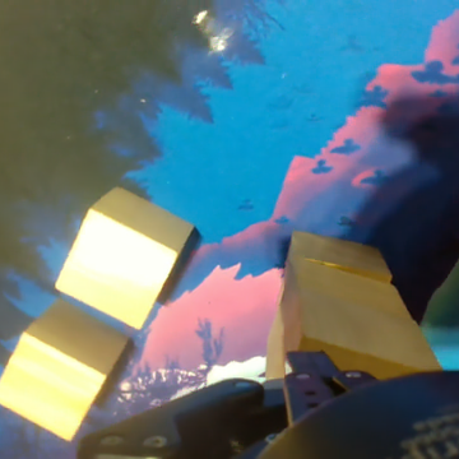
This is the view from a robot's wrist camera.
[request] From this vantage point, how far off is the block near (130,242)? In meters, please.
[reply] about 0.346 meters
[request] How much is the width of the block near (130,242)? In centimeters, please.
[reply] about 6.0 centimeters
